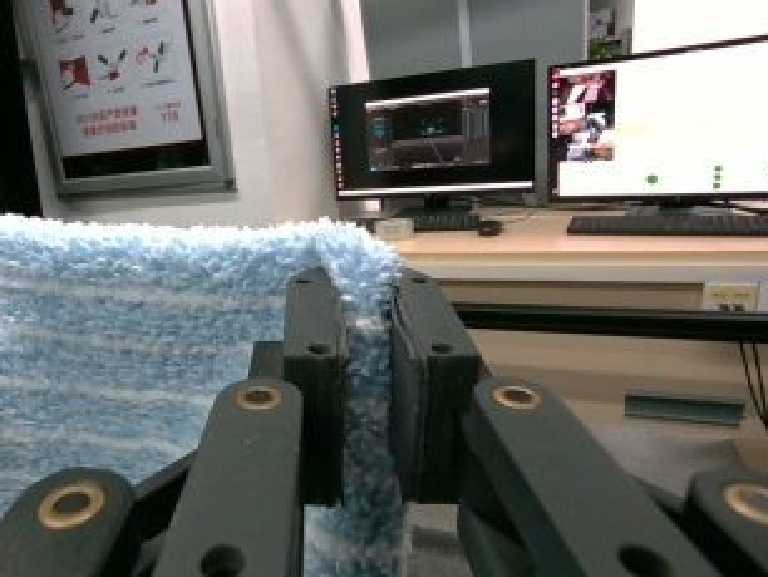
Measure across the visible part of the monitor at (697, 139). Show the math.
True size ~ 36.7 cm
Edges: (690, 45), (703, 203)
Apparent size = sqrt((703 - 690)**2 + (203 - 45)**2) = 159 px
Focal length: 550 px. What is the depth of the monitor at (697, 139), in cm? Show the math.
Depth = focal length * true size / apparent size = 550 * 36.7 / 159 = 126.9 cm
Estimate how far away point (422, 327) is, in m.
0.09
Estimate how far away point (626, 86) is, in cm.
132.4
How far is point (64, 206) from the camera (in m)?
1.70
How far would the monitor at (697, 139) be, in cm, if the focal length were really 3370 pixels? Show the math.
Depth = focal length * true size / apparent size = 3370 * 36.7 / 159 = 777.9 cm
